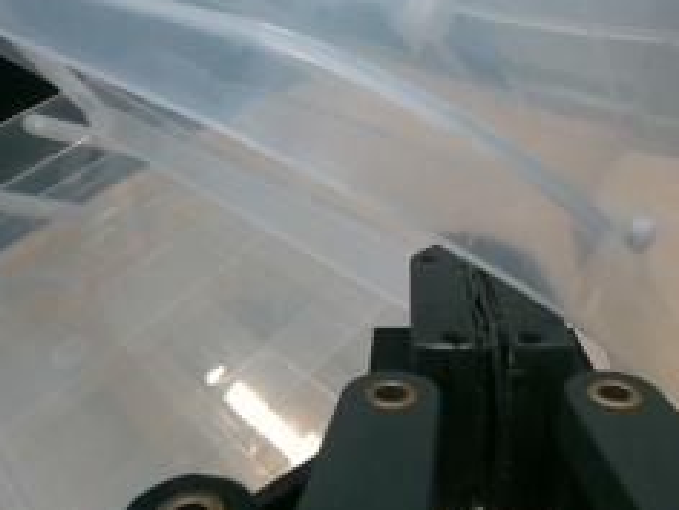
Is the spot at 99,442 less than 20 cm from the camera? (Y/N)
N
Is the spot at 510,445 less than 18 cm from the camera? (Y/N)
Y
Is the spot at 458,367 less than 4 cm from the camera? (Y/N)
N
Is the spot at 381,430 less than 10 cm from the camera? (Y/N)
Y
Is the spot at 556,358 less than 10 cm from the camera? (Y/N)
Y
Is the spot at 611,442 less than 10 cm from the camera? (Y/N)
Y
